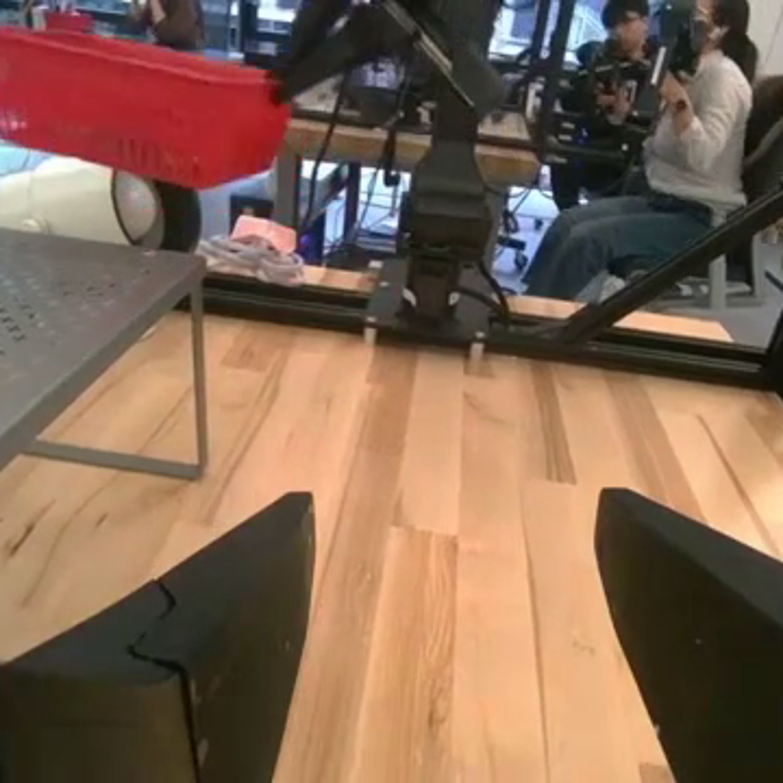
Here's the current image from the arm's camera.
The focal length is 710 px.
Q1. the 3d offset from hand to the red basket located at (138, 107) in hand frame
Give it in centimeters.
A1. left 14.6, up 7.3 and forward 29.1

